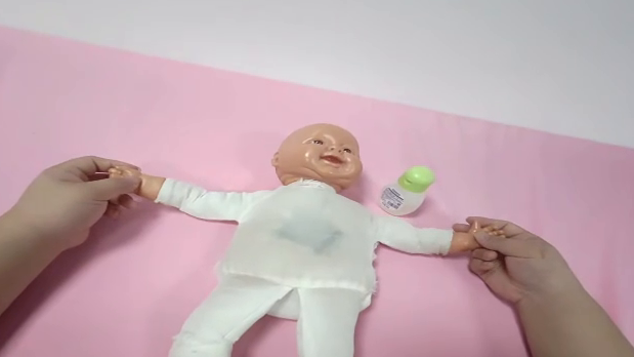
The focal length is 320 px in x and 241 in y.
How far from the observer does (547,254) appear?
0.34 meters

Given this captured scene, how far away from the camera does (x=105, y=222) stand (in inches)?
14.19

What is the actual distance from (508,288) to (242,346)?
317 millimetres

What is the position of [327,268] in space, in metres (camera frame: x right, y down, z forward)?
(0.011, 0.116, 0.300)

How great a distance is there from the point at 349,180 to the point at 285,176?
0.281ft

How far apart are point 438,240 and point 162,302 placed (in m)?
0.34

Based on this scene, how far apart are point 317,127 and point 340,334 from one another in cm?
31.9

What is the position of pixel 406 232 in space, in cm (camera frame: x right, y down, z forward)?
(11.5, 9.0, 40.3)

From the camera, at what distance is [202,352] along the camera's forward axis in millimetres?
221

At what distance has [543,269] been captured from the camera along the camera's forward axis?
33.3cm

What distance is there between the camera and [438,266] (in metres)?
0.41

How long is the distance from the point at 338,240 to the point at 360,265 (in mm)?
43

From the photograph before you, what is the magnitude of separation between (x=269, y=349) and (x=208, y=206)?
222 mm

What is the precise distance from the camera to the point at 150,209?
384 mm

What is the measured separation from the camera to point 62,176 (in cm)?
31.6

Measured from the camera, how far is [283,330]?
0.952ft

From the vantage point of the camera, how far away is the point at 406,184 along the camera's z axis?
429 millimetres

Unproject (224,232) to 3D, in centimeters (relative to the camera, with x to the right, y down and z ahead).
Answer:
(-11.4, 8.7, 38.0)
